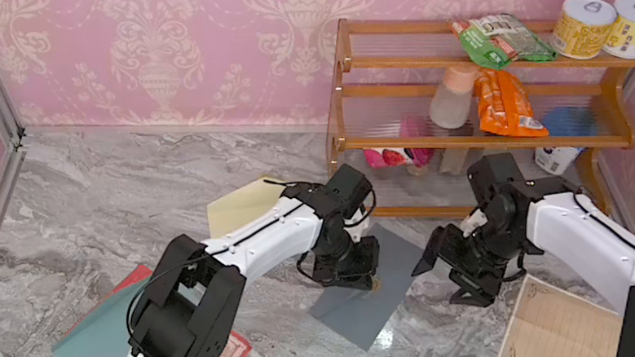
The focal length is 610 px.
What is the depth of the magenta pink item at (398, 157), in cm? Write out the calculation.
Real size: about 11.6 cm
Endpoints: (365, 157), (431, 157)
Apparent size = 431 - 365 = 66 px
Depth = focal length * real size / apparent size = 610 * 11.6 / 66 = 107.2 cm
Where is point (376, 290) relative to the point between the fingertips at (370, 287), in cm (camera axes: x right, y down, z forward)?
1.0, 0.6, 0.4
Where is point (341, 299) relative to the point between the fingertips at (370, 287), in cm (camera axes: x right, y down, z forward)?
-5.0, 1.8, -1.1
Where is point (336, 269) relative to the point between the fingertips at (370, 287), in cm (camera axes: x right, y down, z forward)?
-6.7, -4.3, -9.6
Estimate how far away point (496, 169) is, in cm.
78.0
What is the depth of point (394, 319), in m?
0.967
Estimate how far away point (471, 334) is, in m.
0.951
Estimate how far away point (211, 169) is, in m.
1.170
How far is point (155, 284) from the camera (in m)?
0.640
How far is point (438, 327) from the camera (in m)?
0.960
